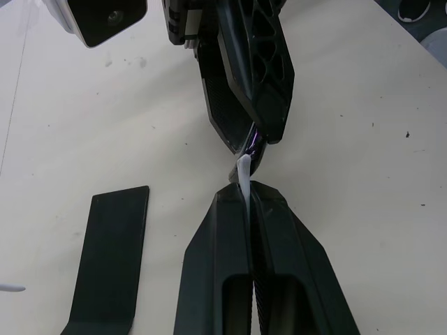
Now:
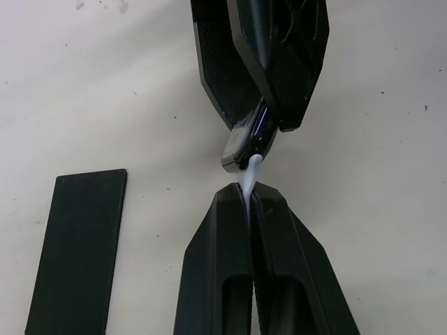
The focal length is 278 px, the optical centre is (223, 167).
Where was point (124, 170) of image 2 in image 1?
[147, 187]
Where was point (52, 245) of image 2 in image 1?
[90, 250]
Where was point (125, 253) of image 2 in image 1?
[149, 252]
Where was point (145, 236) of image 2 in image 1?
[166, 237]
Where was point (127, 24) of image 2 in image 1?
[147, 76]
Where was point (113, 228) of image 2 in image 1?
[140, 233]
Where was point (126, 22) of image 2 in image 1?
[146, 75]
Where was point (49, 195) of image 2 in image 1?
[85, 212]
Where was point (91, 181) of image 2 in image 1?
[120, 198]
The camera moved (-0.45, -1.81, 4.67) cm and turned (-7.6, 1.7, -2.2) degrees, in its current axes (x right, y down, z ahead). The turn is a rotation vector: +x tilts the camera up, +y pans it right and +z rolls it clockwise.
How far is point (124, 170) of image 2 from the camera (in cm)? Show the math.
Same point in image 1: (147, 187)
Lens distortion: small
Without the rotation = (147, 187) rotated by (7.6, -1.7, 2.2) degrees = (138, 147)
Parallax in y = 147 - 170 = -23 px
Pixels from centre = 147 - 167 = -20 px
Depth = (focal length * move down - pixels from centre * move ahead) / parallax = (278 * (-1.81) - (-20) * 4.67) / (-23) = (-503.18 - (-93.4)) / (-23) = -409.78 / (-23) = 17.8 cm
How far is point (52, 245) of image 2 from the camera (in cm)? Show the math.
Same point in image 1: (90, 250)
Lens distortion: small
Without the rotation = (90, 250) rotated by (7.6, -1.7, 2.2) degrees = (81, 207)
Parallax in y = 207 - 245 = -38 px
Pixels from centre = 207 - 167 = 40 px
Depth = (focal length * move down - pixels from centre * move ahead) / parallax = (278 * (-1.81) - 40 * 4.67) / (-38) = (-503.18 - 186.8) / (-38) = -689.98 / (-38) = 18.2 cm
